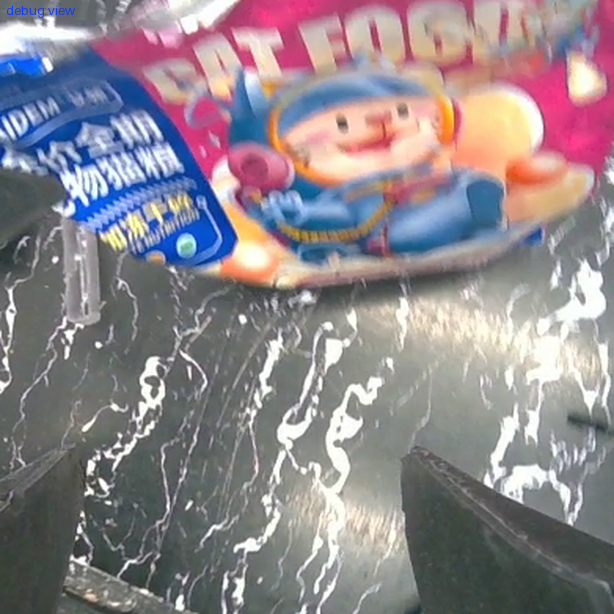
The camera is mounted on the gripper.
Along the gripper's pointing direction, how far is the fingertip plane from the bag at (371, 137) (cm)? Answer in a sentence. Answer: Moving straight along its axis, the tool tip reaches the level of the bag at (371, 137) after 18.5 centimeters.
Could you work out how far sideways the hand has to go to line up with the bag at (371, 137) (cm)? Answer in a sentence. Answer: The lateral offset of the bag at (371, 137) from the gripper fingertips is 5.9 centimeters right.
